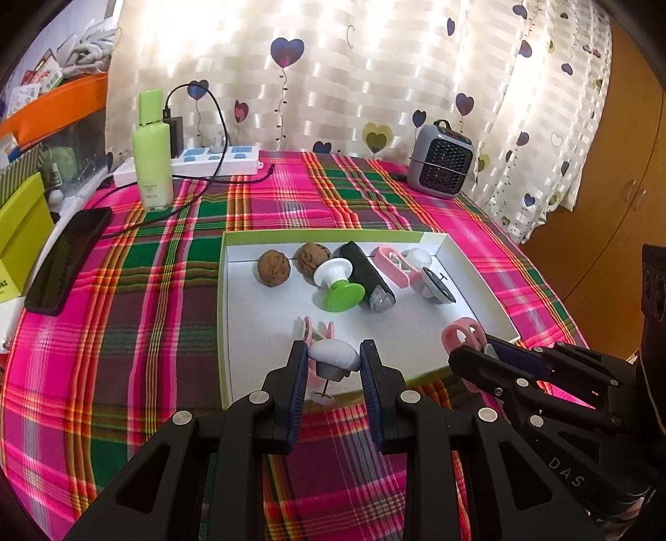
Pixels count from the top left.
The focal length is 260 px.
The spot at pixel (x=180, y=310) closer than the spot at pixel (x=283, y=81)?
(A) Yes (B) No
(A)
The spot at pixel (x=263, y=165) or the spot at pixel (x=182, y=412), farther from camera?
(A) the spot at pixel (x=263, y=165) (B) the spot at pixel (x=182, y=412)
(A)
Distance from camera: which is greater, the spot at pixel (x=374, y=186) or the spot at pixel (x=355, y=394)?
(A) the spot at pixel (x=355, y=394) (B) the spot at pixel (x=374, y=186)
(B)
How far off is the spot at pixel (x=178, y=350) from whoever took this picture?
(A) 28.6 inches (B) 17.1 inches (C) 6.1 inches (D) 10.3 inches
(C)
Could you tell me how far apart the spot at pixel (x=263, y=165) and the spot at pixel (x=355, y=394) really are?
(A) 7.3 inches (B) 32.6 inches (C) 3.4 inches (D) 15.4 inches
(D)
